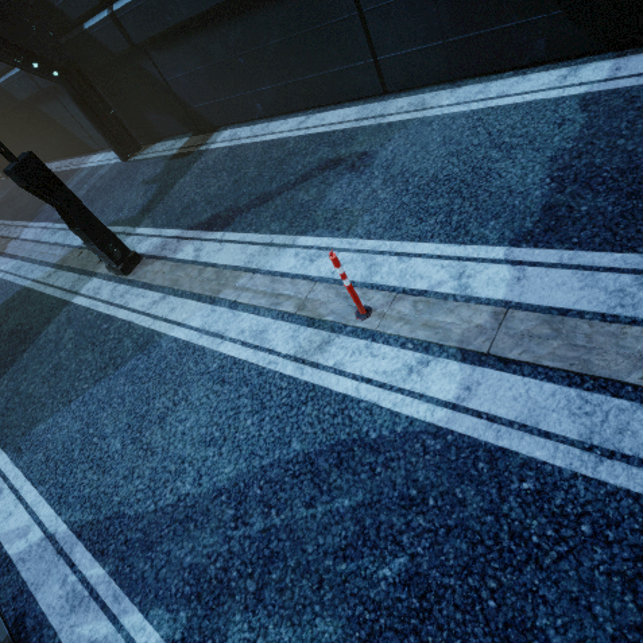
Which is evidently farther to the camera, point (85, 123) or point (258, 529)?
point (85, 123)

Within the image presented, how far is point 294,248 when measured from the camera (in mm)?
6667

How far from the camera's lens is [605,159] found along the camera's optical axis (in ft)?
16.7

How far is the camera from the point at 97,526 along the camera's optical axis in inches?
189

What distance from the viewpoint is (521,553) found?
118 inches

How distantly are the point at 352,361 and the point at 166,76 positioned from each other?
10.1m

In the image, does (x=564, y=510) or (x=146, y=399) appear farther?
(x=146, y=399)

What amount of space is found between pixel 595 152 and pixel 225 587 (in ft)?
20.0

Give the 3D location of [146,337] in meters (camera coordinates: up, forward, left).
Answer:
(-0.28, 6.91, 2.85)

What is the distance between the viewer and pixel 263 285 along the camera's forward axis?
6.38m

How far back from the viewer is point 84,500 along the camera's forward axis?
16.9 feet

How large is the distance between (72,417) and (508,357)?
20.2 feet

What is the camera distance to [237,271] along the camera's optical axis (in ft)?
22.7

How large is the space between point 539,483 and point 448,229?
3.23 meters

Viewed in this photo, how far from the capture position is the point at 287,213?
7410 millimetres

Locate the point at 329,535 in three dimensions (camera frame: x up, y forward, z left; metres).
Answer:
(-1.88, 3.62, -0.06)

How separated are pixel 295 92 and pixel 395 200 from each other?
473cm

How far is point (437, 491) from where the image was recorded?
138 inches

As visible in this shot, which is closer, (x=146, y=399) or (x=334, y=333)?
(x=334, y=333)

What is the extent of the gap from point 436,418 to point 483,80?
603cm

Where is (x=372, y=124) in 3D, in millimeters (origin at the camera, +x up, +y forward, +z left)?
(3471, 8062, -894)

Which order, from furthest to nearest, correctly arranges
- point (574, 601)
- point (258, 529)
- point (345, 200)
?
point (345, 200) → point (258, 529) → point (574, 601)

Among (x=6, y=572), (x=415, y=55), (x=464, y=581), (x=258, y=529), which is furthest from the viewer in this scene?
(x=415, y=55)
